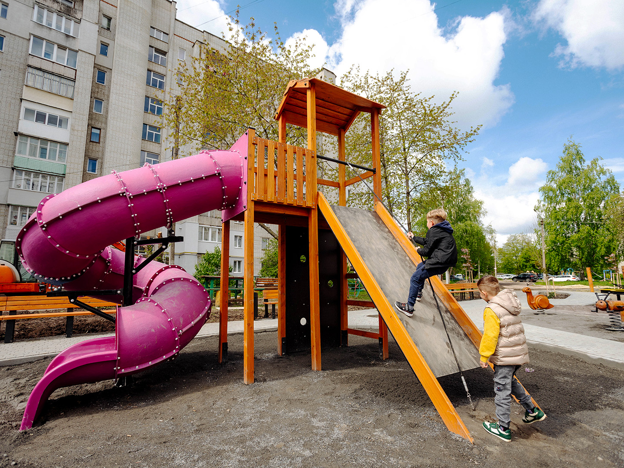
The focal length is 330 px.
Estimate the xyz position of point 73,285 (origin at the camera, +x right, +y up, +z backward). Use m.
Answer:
(-3.62, -0.77, -4.96)

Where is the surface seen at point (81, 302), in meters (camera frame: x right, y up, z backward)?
(-3.19, -0.95, -4.54)

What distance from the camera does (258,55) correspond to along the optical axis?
13872 millimetres

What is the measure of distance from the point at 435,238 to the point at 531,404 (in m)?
1.99

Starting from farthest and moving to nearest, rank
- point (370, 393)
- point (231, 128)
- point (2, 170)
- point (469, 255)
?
point (469, 255), point (2, 170), point (231, 128), point (370, 393)

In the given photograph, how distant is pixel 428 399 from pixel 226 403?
246cm

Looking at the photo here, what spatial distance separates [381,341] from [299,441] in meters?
3.64

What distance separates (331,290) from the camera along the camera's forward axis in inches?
276

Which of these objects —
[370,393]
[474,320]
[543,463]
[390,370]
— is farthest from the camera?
[474,320]

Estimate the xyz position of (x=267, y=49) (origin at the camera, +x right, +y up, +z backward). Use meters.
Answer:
(-1.91, 7.88, -14.02)

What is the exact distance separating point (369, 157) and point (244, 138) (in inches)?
461

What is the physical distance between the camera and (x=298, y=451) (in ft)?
9.35

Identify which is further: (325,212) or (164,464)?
(325,212)

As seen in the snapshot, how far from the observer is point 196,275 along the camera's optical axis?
75.2 ft

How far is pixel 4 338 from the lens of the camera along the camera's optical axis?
7660 millimetres

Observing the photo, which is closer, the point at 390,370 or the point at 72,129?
the point at 390,370

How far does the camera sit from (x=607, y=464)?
8.61ft

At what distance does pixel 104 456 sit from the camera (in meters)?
2.79

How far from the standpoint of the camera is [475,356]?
13.4 ft

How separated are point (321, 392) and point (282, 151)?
3654 millimetres

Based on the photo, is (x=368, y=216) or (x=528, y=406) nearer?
(x=528, y=406)

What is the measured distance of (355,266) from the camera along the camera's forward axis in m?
4.41

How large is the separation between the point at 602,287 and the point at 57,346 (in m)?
38.5
